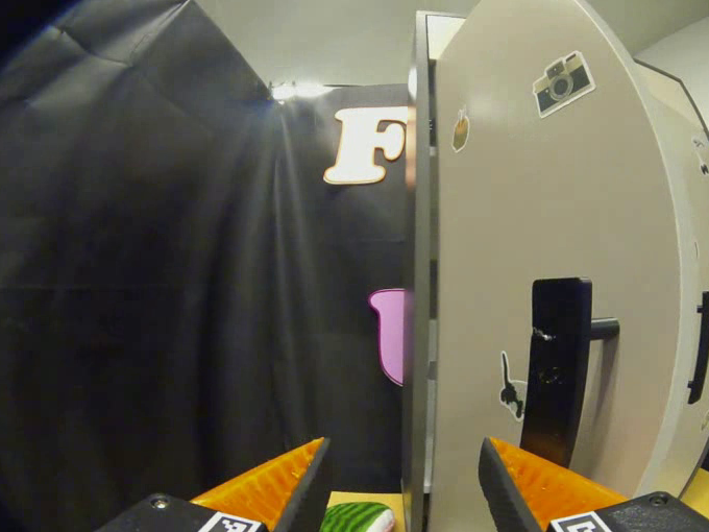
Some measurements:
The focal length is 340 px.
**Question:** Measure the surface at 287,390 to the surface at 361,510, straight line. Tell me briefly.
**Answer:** Estimated: 39.4 centimeters.

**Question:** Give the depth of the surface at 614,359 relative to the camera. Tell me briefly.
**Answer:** 11.0 centimeters from the camera.

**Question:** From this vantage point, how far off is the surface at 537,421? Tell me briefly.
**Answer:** I'd estimate 12.4 centimeters.

